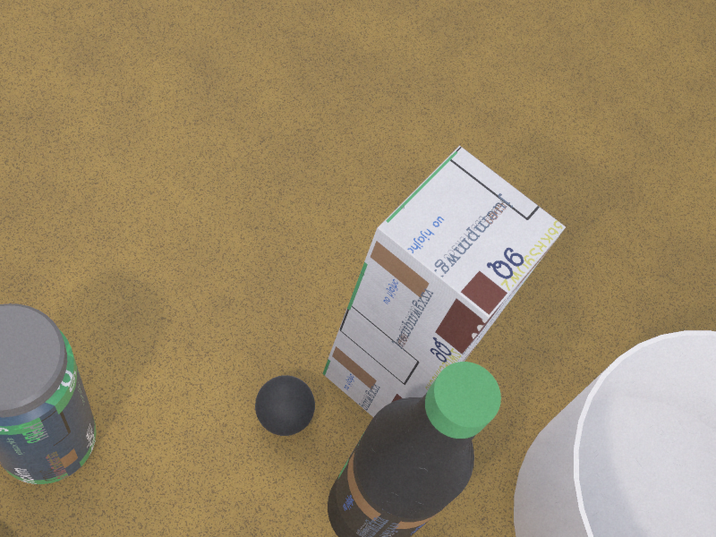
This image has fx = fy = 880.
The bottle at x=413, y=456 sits four hundred twenty-five millimetres from the camera.
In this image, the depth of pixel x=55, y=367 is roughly four hundred forty-one millimetres.
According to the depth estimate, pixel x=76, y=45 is seven hundred fifteen millimetres from the camera.
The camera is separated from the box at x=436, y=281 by four hundred thirty-five millimetres.
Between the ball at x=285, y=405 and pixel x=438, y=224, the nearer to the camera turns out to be pixel x=438, y=224.
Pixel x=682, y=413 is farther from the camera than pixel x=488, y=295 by two hundred twenty-one millimetres.
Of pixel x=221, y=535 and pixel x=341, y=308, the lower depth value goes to pixel x=221, y=535.
